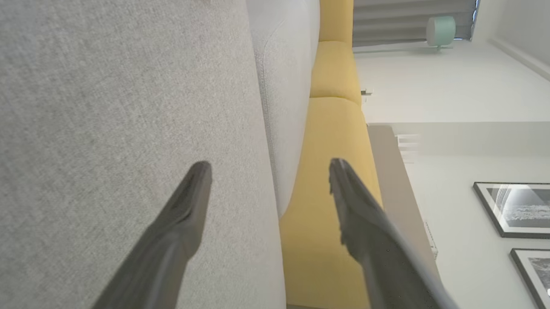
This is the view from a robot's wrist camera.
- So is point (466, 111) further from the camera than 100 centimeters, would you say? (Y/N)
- Y.
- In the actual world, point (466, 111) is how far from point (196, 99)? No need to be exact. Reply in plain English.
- The real-world distance between point (466, 111) and point (196, 99) is approximately 239 centimeters.
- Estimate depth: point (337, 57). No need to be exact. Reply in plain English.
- Relative to the camera, point (337, 57) sits at a depth of 236 centimeters.
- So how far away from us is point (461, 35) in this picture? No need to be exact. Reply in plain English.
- In this image, the depth of point (461, 35) is roughly 351 centimeters.
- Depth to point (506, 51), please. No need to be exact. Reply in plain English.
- Point (506, 51) lies at roughly 306 centimeters from the camera.
